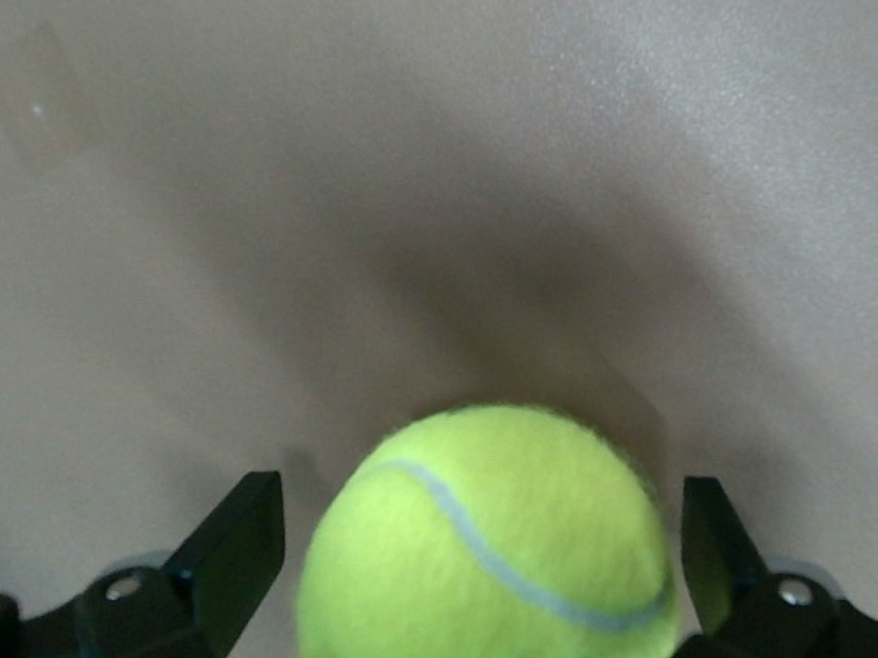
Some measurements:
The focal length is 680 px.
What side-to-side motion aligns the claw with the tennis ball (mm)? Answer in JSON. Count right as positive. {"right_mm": 3}
